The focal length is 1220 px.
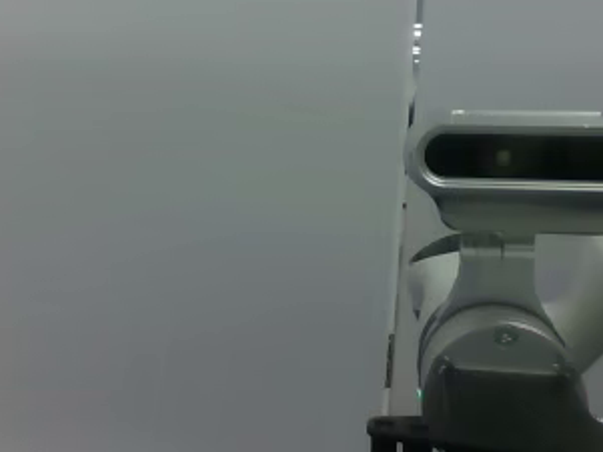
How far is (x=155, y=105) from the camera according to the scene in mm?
914

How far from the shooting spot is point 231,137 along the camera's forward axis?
0.916 metres

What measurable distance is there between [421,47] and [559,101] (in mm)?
125

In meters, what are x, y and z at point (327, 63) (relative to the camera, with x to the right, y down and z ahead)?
(0.020, -0.123, 0.913)

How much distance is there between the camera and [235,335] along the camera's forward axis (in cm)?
92.7

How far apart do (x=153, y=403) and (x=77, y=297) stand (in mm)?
100

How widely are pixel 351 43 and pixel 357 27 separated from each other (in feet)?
0.042

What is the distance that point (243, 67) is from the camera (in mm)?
912

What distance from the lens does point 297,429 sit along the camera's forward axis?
93.1 cm

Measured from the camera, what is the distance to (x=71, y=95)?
2.998 feet

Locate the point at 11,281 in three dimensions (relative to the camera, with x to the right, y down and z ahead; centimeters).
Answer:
(-22.2, 4.2, 92.6)

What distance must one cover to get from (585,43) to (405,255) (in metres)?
0.231

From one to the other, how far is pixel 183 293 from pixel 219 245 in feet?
0.151

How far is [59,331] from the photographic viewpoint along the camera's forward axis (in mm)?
929

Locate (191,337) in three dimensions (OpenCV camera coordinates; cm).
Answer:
(-8.4, 8.5, 92.8)

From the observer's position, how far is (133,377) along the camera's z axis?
36.67 inches

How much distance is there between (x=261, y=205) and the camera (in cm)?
92.0

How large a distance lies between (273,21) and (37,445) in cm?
37.2
